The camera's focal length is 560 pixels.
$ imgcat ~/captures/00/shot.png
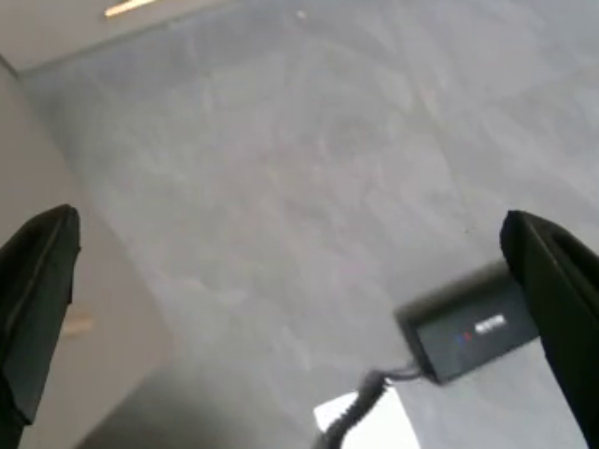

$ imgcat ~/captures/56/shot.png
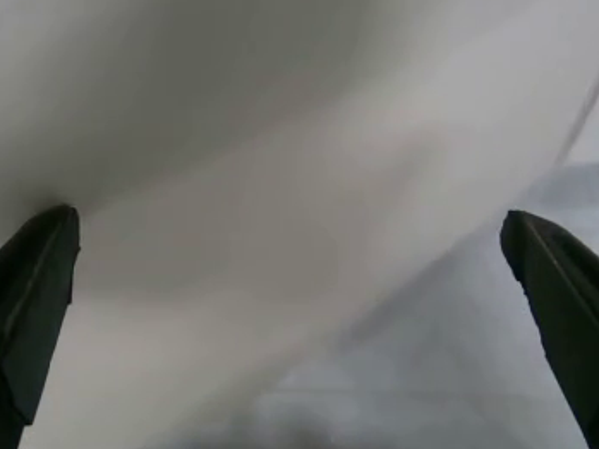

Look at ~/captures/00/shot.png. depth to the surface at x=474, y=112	83.0 cm
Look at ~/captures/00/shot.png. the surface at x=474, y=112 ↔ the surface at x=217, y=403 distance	54.3 cm
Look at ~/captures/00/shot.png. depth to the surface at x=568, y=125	84.4 cm
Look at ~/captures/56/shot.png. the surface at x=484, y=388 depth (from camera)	61.6 cm
